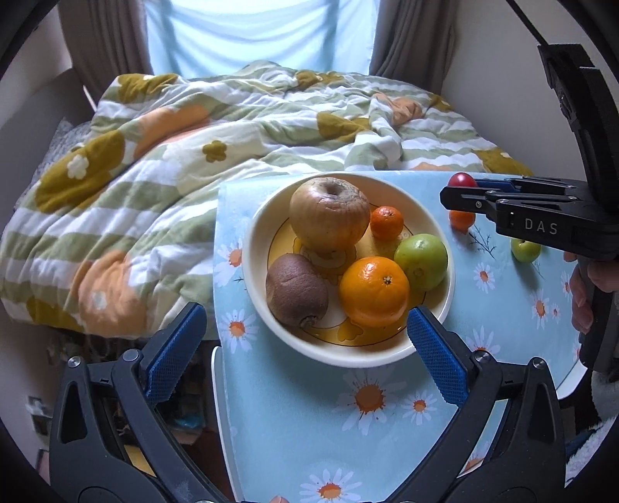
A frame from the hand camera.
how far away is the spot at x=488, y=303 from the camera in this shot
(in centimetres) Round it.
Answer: 22 centimetres
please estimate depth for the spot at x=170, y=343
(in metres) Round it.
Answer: 0.08 metres
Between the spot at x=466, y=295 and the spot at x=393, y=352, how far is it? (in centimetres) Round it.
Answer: 13 centimetres
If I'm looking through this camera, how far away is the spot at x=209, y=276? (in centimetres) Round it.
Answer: 39 centimetres
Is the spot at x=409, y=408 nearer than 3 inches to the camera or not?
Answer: No
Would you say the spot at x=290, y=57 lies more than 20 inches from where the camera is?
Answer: Yes
